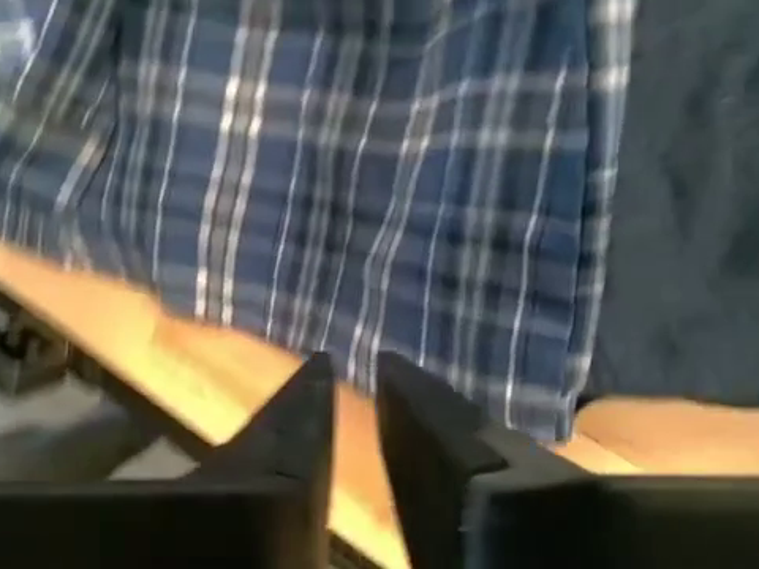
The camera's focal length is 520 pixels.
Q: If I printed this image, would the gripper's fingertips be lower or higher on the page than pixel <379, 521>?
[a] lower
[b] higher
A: b
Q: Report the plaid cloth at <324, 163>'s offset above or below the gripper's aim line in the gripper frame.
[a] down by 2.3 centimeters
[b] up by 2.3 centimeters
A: b
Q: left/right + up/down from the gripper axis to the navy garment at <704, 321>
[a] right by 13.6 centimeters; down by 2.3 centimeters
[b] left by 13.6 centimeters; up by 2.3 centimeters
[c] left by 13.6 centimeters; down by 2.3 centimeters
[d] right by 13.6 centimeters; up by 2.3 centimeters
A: a
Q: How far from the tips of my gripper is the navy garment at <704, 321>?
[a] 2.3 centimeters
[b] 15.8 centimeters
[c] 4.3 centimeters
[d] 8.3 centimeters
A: b
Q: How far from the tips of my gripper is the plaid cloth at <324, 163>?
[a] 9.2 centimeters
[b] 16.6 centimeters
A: b
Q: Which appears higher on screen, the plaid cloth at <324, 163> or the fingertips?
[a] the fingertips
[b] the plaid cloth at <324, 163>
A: b
